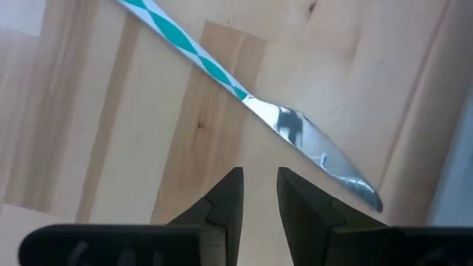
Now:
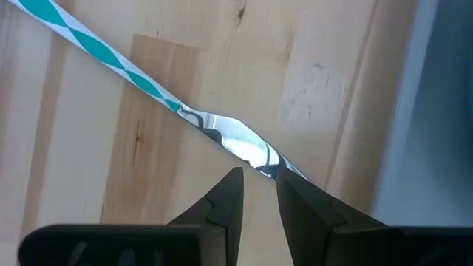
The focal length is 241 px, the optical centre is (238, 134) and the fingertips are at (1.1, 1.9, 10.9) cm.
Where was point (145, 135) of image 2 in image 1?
[207, 122]
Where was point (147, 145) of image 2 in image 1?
[208, 133]
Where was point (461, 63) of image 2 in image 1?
out of view
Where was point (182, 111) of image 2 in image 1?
[248, 100]
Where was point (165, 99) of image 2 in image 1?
[233, 87]
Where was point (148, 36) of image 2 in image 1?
[220, 24]
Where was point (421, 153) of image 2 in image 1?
out of view
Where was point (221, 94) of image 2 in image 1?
[285, 86]
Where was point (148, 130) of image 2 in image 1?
[211, 117]
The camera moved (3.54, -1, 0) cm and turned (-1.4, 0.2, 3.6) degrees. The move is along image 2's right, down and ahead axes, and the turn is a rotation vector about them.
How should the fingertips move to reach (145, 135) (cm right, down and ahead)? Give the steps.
In image 1: (207, 122)
Lens distortion: small
With the camera's turn undone = (207, 122) rotated by (1.4, -0.2, -3.6) degrees = (205, 118)
Parallax in x = 205 - 145 = 60 px
Pixels from centre = 205 - 238 = -33 px
Depth = (focal length × move right - pixels from centre × move ahead) / parallax = (241 × 3.54 - (-33) × 0) / 60 = (853.14 - 0) / 60 = 853.14 / 60 = 14.2 cm
Right of the camera = (x - centre x) × depth / focal length = (145 - 238) × 14.2 / 241 = -5.5 cm
Down from the camera = (y - centre y) × depth / focal length = (135 - 134) × 14.2 / 241 = 0.1 cm
Offset = (right, down, depth) - fingertips = (-5.5, 0.1, 14.2) - (1.1, 1.9, 10.9) = (-6.6, -1.8, 3.3) cm
Between the fingers? no
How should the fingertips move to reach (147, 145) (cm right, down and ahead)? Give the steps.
In image 1: (208, 133)
Lens distortion: small
With the camera's turn undone = (208, 133) rotated by (1.4, -0.2, -3.6) degrees = (207, 129)
Parallax in x = 207 - 147 = 60 px
Pixels from centre = 207 - 238 = -31 px
Depth = (focal length × move right - pixels from centre × move ahead) / parallax = (241 × 3.54 - (-31) × 0) / 60 = (853.14 - 0) / 60 = 853.14 / 60 = 14.2 cm
Right of the camera = (x - centre x) × depth / focal length = (147 - 238) × 14.2 / 241 = -5.4 cm
Down from the camera = (y - centre y) × depth / focal length = (145 - 134) × 14.2 / 241 = 0.6 cm
Offset = (right, down, depth) - fingertips = (-5.4, 0.6, 14.2) - (1.1, 1.9, 10.9) = (-6.5, -1.3, 3.3) cm
Between the fingers? no
